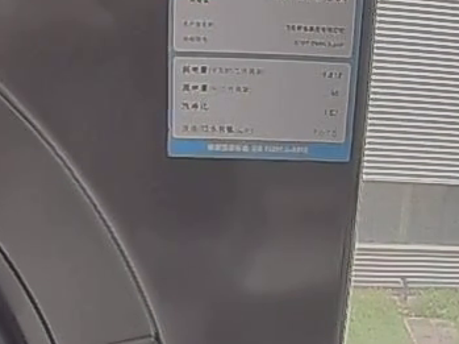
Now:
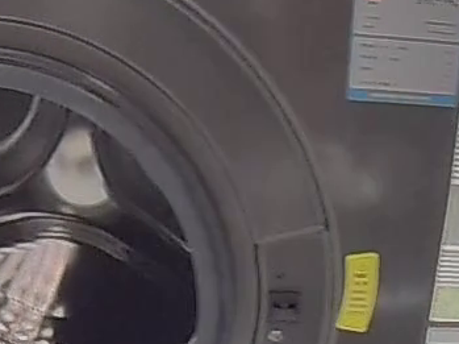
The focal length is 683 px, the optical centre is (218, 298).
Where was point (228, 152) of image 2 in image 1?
[8, 235]
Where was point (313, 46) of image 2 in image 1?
[113, 80]
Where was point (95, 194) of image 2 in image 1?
out of view
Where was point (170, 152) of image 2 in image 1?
out of view
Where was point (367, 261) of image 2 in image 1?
out of view
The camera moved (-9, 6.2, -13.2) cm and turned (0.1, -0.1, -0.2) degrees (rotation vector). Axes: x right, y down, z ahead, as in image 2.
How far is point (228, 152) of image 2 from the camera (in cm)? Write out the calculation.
Same point in image 1: (8, 235)
Lens distortion: too large to triangulate
Depth ~ 40.1 cm
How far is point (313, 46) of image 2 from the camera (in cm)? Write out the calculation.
Same point in image 1: (113, 80)
Lens distortion: too large to triangulate
Depth ~ 36.3 cm
